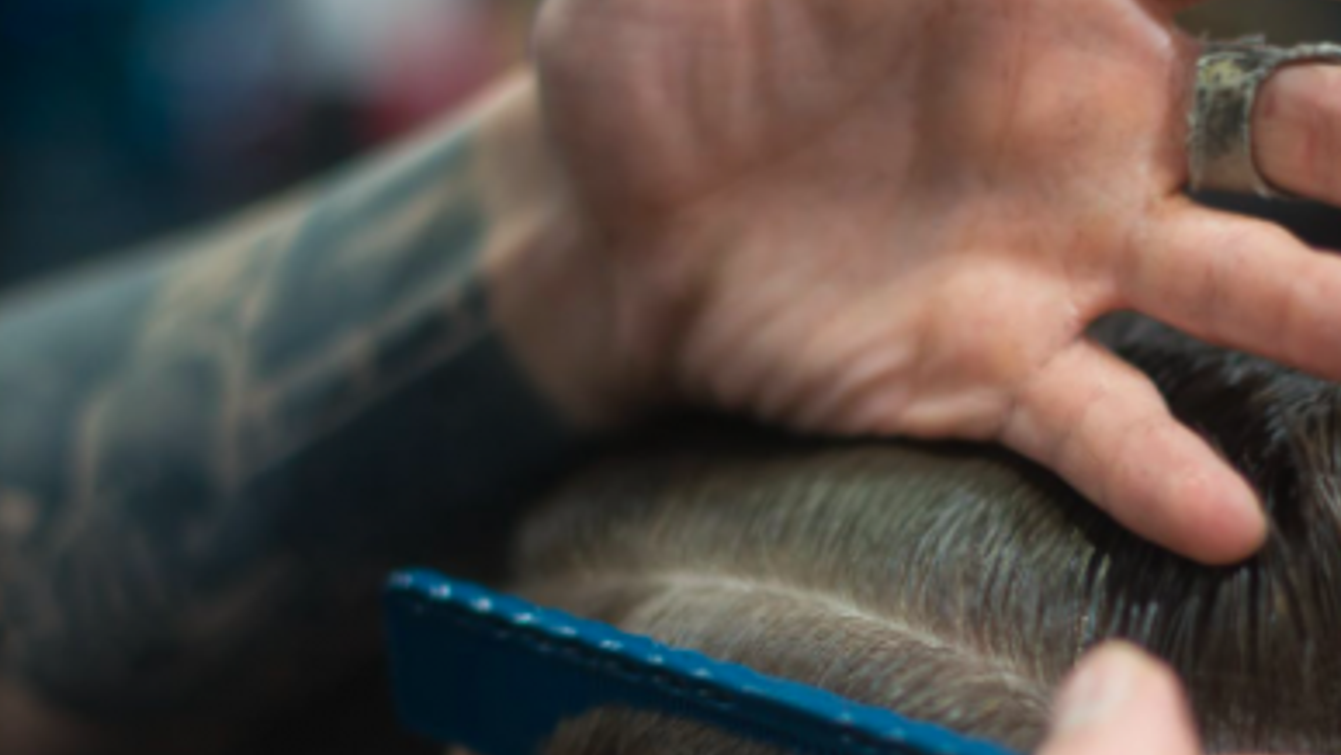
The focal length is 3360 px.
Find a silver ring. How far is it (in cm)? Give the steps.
Position in the image: (1238, 109)
Edge pixels: (1190, 192), (1280, 46)
Size in pixels = sqrt((1280 - 1190)^2 + (192 - 46)^2) = 172 px
Real size ≈ 2.6 cm
Depth = focal length * real size / size in pixels = 3360 * 2.6 / 172 = 50.8 cm
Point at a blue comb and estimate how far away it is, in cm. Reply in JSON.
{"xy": [594, 670], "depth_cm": 48.5}
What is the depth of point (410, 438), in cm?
59.3
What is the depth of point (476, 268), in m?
0.583
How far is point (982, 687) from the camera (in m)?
0.484
